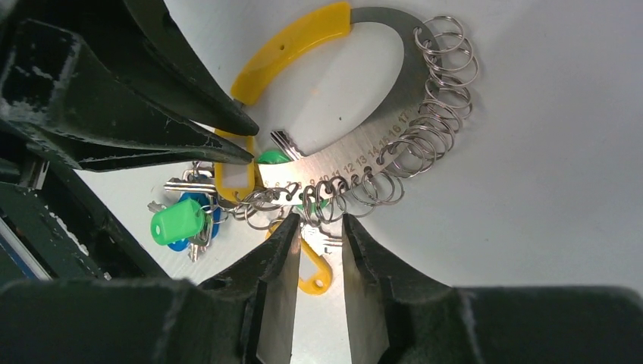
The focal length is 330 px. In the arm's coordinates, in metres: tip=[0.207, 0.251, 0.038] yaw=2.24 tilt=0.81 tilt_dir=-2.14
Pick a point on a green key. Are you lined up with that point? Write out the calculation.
Green key: pixel (177, 221)
Where the gripper would land, going straight down: (340, 205)
Gap right in the picture ≈ -0.097 m
Gap up in the picture ≈ -0.013 m
Picture right, in the arm's axes = (cos(yaw), sin(yaw)) = (cos(2.24), sin(2.24)) = (-0.620, 0.784)
Picture up, in the arm's axes = (-sin(yaw), cos(yaw)) = (-0.784, -0.620)
Move = gap right × picture right + gap up × picture up = -0.097 × (-0.620, 0.784) + (-0.013) × (-0.784, -0.620) = (0.070, -0.068) m
New position = tip + move = (0.207, 0.251) + (0.070, -0.068) = (0.277, 0.183) m
Length of the move = √(0.070² + (-0.068)²) = 0.098 m
Lined up (within 0.02 m)? 0.098 ≥ 0.02, so no
